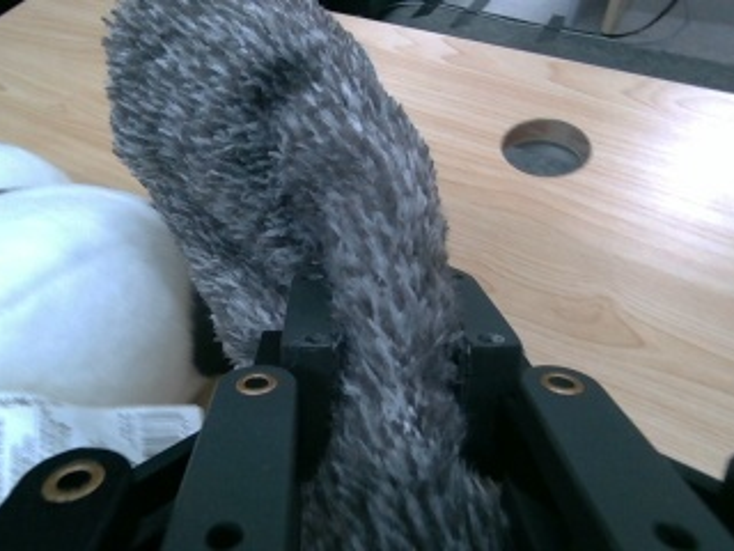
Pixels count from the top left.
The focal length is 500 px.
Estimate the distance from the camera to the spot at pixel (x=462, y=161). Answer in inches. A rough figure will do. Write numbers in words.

twelve inches

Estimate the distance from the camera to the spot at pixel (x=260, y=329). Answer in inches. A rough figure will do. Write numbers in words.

four inches

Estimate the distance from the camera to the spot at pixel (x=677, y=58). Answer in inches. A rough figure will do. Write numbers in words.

fifty-one inches

